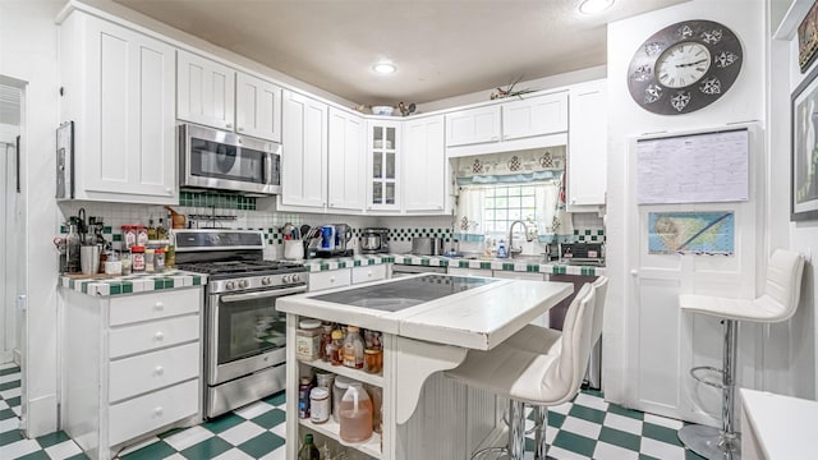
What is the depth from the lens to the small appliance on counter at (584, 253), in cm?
308.4
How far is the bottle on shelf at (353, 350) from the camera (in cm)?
139.2
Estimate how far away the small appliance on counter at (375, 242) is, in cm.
418.8
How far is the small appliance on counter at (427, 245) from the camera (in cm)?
403.1
